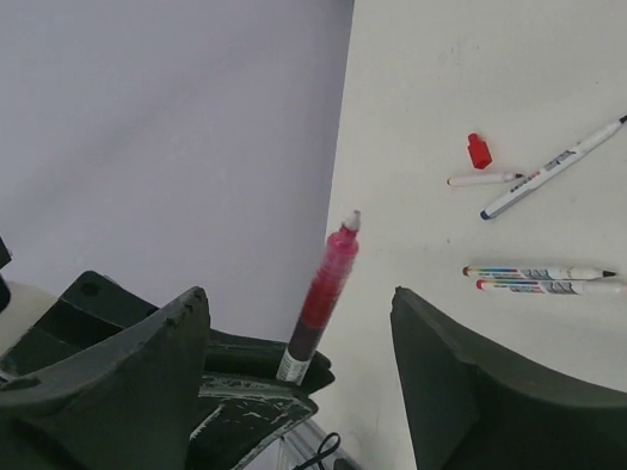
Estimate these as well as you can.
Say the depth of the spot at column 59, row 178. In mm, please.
649 mm.
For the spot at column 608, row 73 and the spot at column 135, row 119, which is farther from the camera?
The spot at column 135, row 119.
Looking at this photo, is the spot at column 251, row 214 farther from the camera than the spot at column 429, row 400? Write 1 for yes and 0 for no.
1
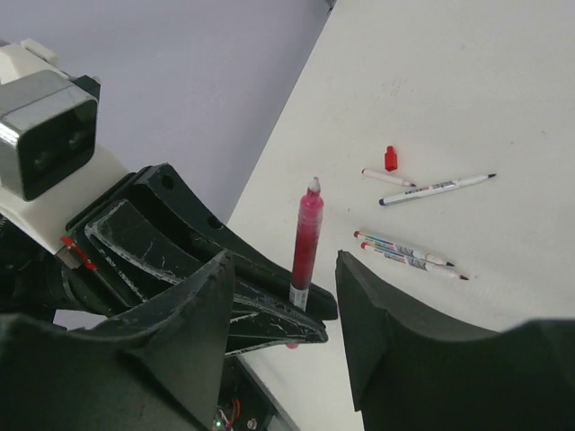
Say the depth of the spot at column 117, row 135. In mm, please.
638 mm.
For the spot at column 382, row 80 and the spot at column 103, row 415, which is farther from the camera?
The spot at column 382, row 80.
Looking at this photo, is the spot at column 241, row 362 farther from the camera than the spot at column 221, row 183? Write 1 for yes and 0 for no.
0
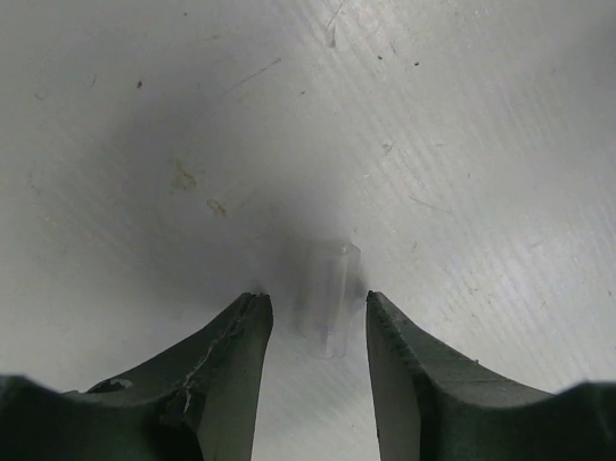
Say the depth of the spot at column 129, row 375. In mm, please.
79 mm.
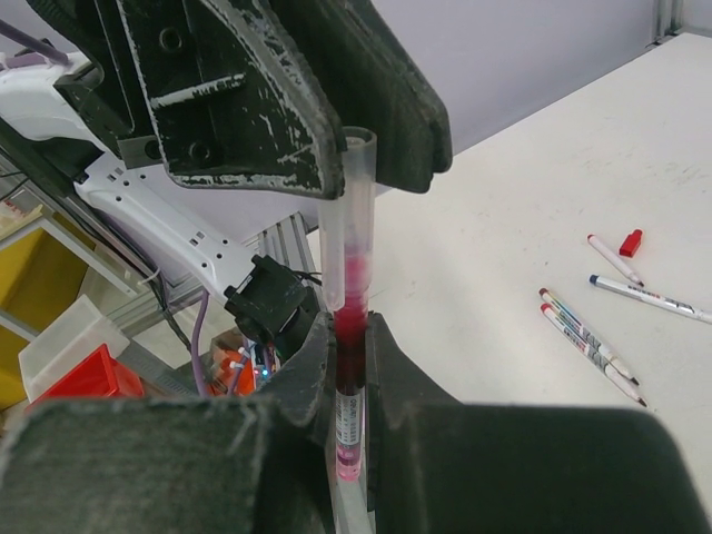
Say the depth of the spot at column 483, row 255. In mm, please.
559 mm.
